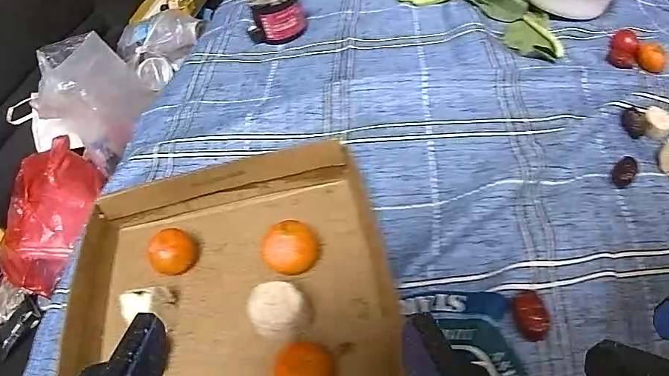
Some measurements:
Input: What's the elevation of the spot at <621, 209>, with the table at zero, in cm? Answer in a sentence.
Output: Relative to the table, the height of the spot at <621, 209> is 0.0 cm.
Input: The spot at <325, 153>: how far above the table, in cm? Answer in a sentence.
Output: Relative to the table, the height of the spot at <325, 153> is 2.8 cm.
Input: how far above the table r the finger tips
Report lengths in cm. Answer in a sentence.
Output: The fingertips are 14.3 cm off the table.
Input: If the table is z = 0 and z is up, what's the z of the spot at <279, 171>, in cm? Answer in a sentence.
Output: Relative to the table, the height of the spot at <279, 171> is 2.2 cm.
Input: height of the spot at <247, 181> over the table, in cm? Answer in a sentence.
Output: Measured up from the table, the spot at <247, 181> is at 2.0 cm.
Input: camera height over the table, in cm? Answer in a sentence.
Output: The lens's height over the table is 26.2 cm.
